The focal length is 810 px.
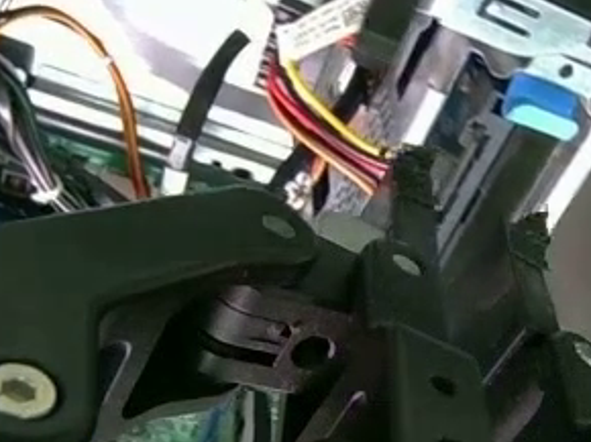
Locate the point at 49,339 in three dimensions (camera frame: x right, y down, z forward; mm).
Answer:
(-22, 11, 76)

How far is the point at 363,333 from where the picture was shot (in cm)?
10.1

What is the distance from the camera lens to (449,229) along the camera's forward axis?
0.661 ft

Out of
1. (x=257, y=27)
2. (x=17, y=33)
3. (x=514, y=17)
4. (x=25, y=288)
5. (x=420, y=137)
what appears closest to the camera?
(x=25, y=288)

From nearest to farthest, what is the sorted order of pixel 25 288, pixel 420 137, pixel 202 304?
pixel 25 288
pixel 202 304
pixel 420 137

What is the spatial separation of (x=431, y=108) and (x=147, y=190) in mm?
148

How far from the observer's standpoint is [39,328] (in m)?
0.077

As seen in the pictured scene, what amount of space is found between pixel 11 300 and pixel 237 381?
3.7 centimetres

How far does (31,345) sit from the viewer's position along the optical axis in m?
0.074

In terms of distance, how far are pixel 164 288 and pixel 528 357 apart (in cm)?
6.2

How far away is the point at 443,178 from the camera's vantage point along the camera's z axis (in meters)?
0.195

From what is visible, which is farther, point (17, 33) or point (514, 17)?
point (17, 33)

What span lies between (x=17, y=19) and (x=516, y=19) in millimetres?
206

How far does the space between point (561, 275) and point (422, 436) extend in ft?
0.775

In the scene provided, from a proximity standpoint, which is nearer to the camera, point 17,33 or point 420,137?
point 420,137

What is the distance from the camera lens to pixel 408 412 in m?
0.081

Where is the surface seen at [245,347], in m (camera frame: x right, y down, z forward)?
(-0.006, 0.017, 0.106)

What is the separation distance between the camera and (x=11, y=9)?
30.8cm

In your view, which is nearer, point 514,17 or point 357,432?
point 357,432

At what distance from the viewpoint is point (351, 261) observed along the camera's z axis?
0.117 m

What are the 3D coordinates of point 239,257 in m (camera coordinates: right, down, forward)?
(-0.007, 0.005, 0.100)

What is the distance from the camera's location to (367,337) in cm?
9.9

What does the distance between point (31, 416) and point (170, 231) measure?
35 mm
